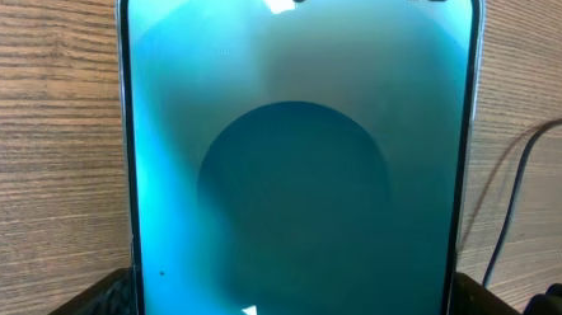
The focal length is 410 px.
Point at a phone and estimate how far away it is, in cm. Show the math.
Location: (298, 62)
Edge pixels: (127, 166), (464, 168)
Span in the image = √((464 - 127)² + (168 - 166)²) = 337 px
Real span ≈ 6.6 cm
Distance from the camera = focal length · real span / span in the image = 410 · 6.6 / 337 = 8.0 cm
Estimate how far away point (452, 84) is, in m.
0.08
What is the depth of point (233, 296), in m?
0.09
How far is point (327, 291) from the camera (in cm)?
8.8
